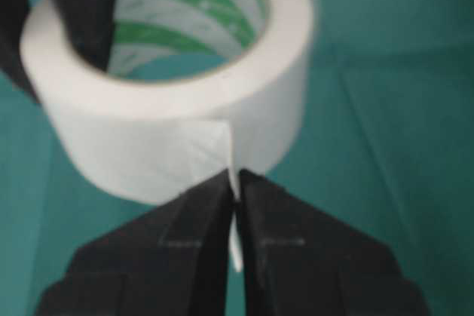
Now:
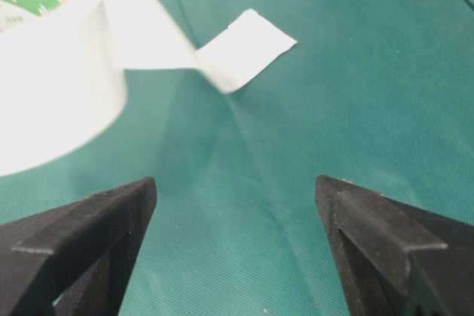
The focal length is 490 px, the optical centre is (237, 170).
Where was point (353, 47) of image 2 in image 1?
out of view
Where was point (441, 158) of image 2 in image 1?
out of view
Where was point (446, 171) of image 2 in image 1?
out of view
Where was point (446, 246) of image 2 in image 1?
on the gripper
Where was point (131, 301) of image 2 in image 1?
out of view
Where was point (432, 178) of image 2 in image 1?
out of view
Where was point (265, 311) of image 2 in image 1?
out of view
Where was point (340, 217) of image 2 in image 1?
on the gripper
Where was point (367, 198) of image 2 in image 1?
on the gripper
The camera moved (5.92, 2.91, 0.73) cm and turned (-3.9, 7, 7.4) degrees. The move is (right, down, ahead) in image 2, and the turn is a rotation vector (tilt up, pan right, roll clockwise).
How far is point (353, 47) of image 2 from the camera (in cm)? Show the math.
Same point in image 1: out of view, so can't triangulate
Depth: about 35.4 cm
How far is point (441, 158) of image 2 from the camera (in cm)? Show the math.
Same point in image 1: out of view, so can't triangulate
Depth: about 29.6 cm
